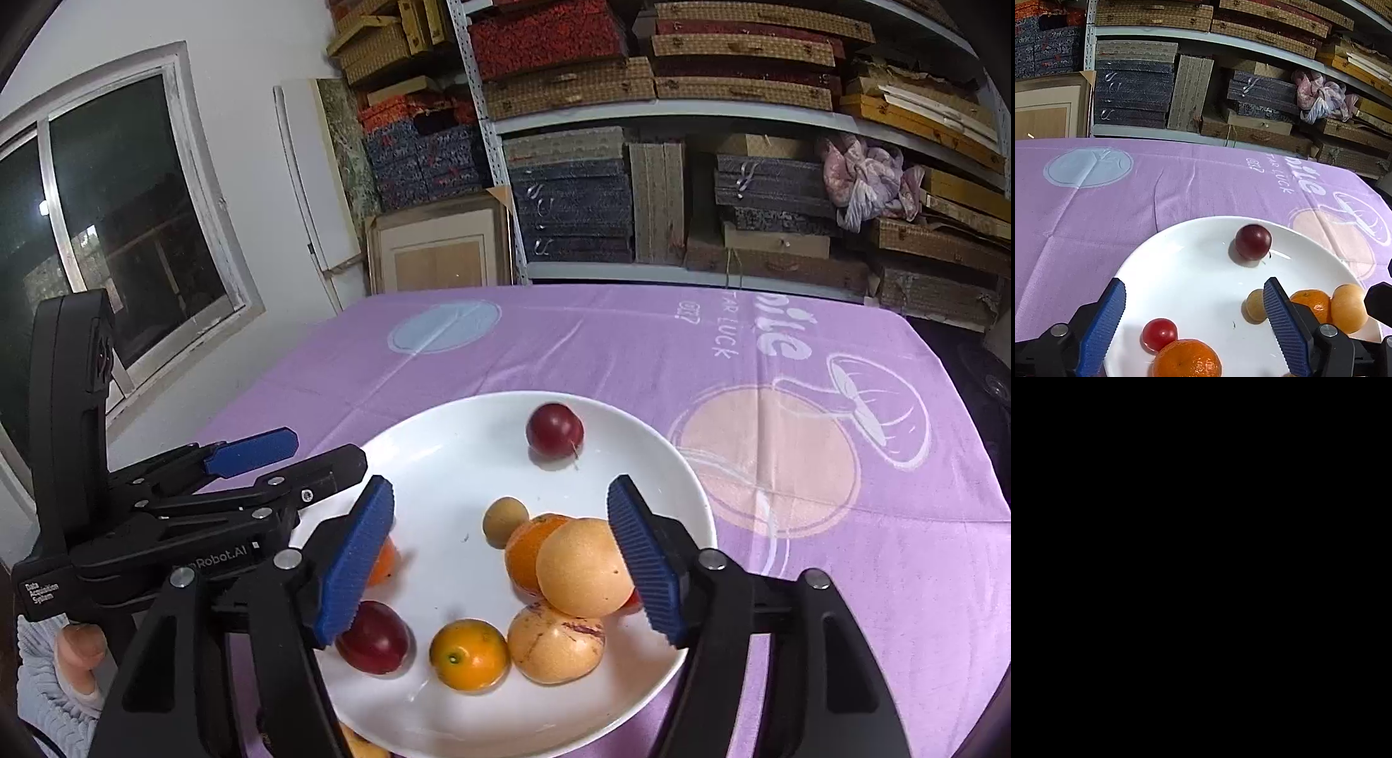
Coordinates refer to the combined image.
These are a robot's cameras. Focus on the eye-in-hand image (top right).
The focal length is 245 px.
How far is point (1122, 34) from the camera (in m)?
0.858
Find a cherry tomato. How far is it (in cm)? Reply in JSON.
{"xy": [1159, 333], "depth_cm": 16.5}
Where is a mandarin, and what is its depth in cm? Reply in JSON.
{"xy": [1186, 369], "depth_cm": 13.3}
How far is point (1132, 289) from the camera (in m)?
0.196
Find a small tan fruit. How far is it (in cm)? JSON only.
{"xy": [1256, 304], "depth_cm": 20.3}
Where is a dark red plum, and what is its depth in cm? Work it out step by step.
Pixel: (1252, 241)
Endpoints: (1246, 260), (1259, 225)
Span in pixels = sqrt((1259 - 1246)**2 + (260 - 225)**2) = 37 px
Actual span ~ 4.1 cm
Depth = focal length * actual span / span in pixels = 245 * 4.1 / 37 = 27.1 cm
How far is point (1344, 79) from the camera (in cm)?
97.7
